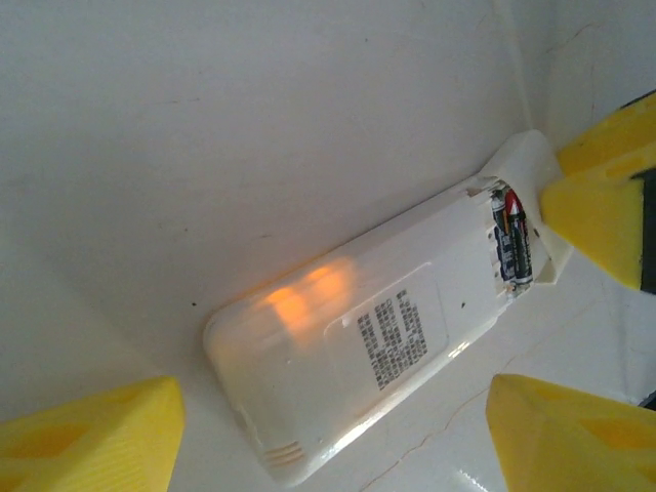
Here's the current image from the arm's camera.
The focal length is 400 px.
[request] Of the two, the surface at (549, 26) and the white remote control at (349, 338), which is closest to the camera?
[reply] The white remote control at (349, 338).
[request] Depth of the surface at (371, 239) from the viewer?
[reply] Approx. 4.8in.
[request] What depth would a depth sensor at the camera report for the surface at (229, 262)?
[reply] Approx. 4.2in.
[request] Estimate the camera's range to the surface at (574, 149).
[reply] Approx. 6.6in.
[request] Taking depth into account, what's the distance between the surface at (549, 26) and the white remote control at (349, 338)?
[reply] Approx. 6.0in.
